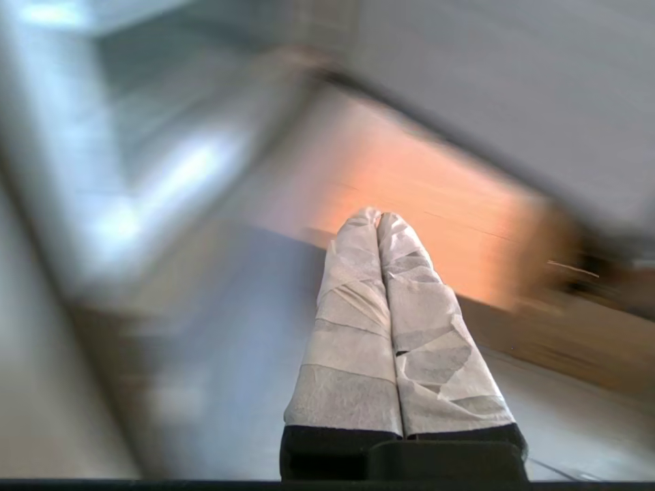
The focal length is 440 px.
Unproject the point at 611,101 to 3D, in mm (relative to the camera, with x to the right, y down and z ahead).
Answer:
(406, -206, 635)

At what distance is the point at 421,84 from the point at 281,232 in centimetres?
31.4

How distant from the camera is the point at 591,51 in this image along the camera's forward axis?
0.60 metres

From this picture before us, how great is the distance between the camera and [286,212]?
67.8 cm

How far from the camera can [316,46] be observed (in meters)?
0.68

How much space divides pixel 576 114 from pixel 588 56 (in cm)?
8.4

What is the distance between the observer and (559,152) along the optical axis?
0.71 m

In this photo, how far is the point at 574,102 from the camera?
64.9 centimetres

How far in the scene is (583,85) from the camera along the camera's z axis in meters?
0.63

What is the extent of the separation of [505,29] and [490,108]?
11.5 cm

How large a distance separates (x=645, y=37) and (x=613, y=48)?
0.116ft

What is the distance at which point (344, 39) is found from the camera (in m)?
0.67

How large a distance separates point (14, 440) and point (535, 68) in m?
0.73

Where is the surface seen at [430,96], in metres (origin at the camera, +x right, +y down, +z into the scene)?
(0.161, -0.234, 0.702)

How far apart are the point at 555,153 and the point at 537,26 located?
20.1cm

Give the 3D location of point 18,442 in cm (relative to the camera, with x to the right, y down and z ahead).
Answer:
(-24.7, 15.8, 36.1)

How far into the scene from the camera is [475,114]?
2.304 ft

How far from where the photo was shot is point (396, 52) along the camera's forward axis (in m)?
0.67
